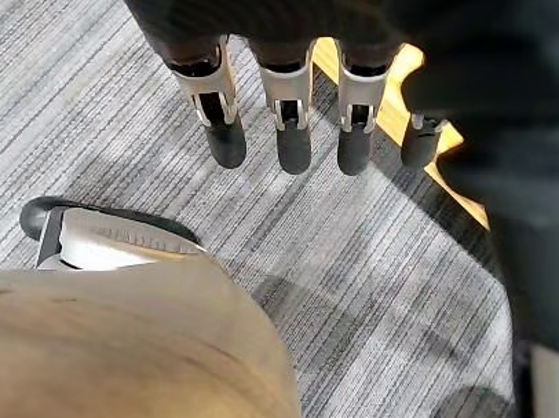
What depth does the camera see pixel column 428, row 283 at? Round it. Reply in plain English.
Roughly 59 cm from the viewpoint.

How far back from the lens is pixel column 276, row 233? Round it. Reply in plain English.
56 cm.

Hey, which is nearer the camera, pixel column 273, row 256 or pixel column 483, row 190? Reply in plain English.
It looks like pixel column 483, row 190 is nearer.

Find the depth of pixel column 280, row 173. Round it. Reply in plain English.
The depth is 57 cm.

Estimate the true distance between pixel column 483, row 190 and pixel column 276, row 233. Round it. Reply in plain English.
Around 50 cm, point to point.

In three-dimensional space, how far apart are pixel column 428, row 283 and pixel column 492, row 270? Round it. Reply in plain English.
~11 cm

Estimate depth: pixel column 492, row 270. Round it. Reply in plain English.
It's roughly 61 cm from the lens.

